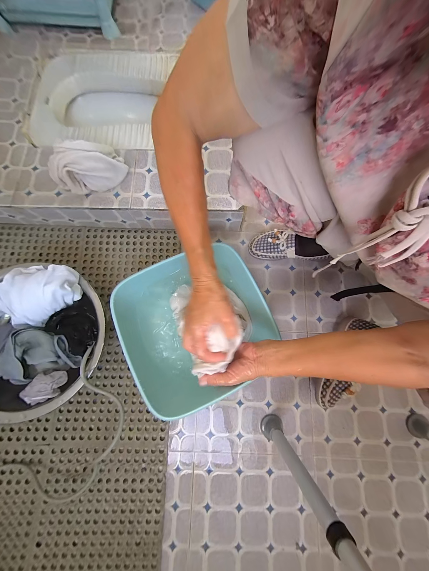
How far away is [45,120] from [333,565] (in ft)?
4.509

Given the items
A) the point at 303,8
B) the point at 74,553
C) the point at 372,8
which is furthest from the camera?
the point at 74,553

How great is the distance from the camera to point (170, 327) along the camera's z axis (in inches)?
18.29

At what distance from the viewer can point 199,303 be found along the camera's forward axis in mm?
270

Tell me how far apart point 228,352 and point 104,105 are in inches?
36.39

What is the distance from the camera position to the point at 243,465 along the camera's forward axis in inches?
17.93

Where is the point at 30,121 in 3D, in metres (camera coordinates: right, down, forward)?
(-0.543, -0.484, 0.537)

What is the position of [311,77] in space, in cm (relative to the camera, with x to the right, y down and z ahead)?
(7.1, -15.2, 13.3)

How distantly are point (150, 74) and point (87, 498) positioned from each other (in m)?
1.186

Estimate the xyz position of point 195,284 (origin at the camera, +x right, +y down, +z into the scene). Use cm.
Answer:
(-3.0, -0.2, 28.0)

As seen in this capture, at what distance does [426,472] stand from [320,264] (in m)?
0.587

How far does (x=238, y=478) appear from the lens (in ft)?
1.467

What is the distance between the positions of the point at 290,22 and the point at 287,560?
0.869m

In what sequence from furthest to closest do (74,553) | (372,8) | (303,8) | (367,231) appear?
(74,553), (367,231), (303,8), (372,8)

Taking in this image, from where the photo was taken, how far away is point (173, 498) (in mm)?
438

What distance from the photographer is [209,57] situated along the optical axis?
0.540ft

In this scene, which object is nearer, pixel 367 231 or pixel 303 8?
pixel 303 8

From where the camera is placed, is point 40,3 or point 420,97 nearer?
point 420,97

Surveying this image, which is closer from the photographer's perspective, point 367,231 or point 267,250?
point 367,231

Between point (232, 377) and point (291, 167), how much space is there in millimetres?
331

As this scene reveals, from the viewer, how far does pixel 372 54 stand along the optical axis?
95 millimetres

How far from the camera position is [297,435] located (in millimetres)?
471

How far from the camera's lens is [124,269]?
1.765 ft
